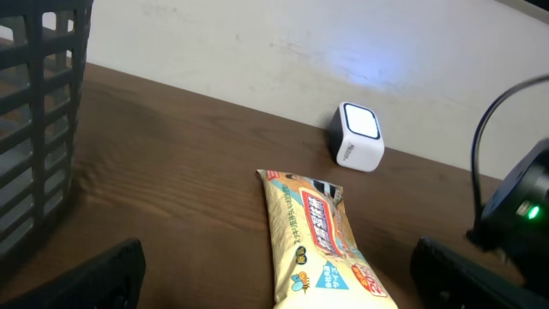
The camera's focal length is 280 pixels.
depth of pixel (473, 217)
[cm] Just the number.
52.8

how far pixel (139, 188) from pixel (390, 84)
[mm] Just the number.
518

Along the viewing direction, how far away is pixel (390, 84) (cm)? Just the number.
58.8

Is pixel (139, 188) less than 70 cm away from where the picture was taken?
Yes.

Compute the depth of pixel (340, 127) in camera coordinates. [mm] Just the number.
521

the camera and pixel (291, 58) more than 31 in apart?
No.

